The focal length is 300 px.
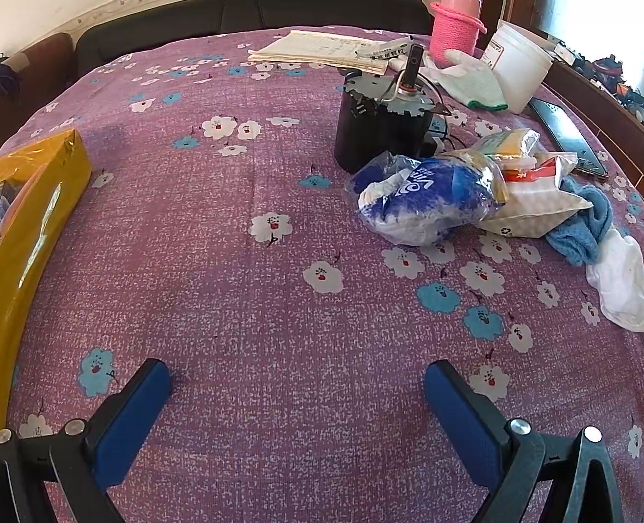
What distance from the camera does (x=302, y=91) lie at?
0.862ft

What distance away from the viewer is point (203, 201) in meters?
0.16

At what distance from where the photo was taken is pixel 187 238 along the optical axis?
0.15m

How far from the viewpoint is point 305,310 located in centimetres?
12.6

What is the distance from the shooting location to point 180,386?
0.332 feet

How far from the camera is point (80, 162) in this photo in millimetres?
162

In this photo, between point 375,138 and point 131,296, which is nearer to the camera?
point 131,296

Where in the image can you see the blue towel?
(586,226)

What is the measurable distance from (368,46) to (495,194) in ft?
1.16

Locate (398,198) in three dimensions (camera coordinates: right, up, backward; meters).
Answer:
(0.036, 0.030, -0.137)

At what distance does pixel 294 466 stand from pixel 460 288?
4.34 inches

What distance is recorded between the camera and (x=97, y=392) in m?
0.09

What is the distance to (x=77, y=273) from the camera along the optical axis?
127 mm

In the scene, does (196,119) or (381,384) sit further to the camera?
(196,119)

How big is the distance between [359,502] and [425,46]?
627 mm

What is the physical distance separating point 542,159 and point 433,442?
0.611 ft

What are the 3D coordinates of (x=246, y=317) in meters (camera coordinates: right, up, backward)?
(-0.032, -0.023, -0.122)

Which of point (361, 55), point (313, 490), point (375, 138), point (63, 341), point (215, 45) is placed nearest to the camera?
point (313, 490)
